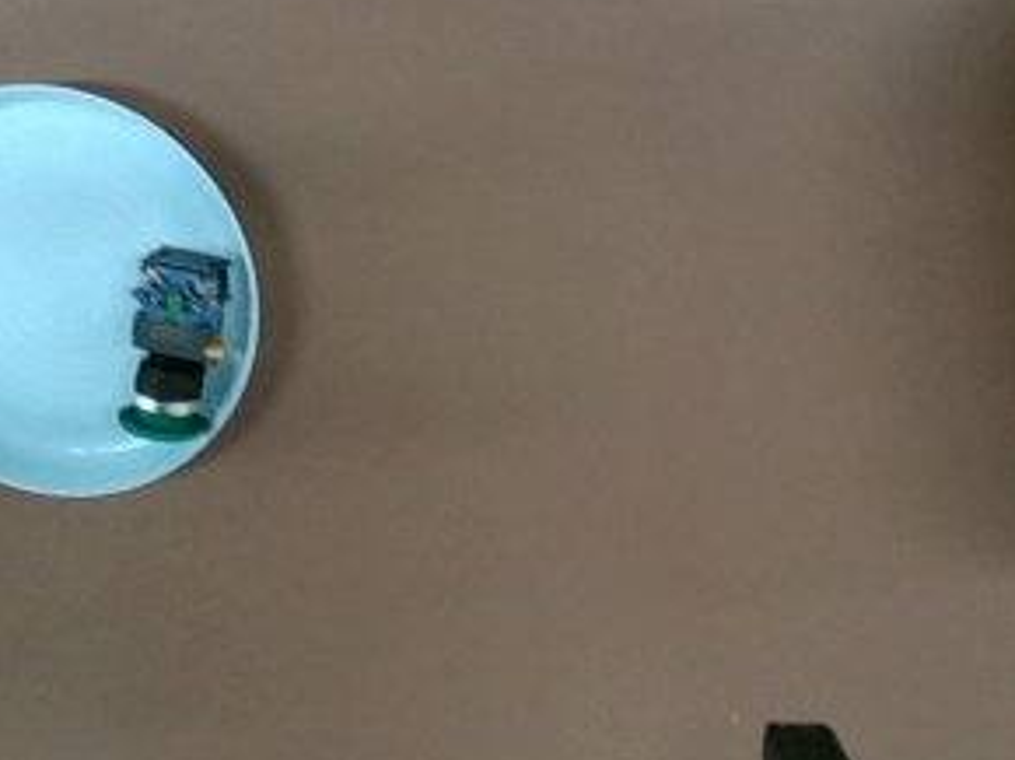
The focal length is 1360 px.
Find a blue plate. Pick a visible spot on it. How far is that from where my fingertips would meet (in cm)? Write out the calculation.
Where the fingertips would meet: pixel (370, 752), depth ≈ 16.4 cm
Blue plate: pixel (12, 208), depth ≈ 59.3 cm
Ahead = object depth - fingertip depth = 59.3 - 16.4 = 42.9 cm
Right of the fingertips ≈ -18.4 cm
Down from the fingertips ≈ -7.6 cm
Distance = sqrt(ahead^2 + right^2 + down^2) = sqrt(42.9^2 + (-18.4)^2 + (-7.6)^2) = 47.3 cm
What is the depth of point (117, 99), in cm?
57.7
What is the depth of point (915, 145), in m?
0.542
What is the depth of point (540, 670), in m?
0.618
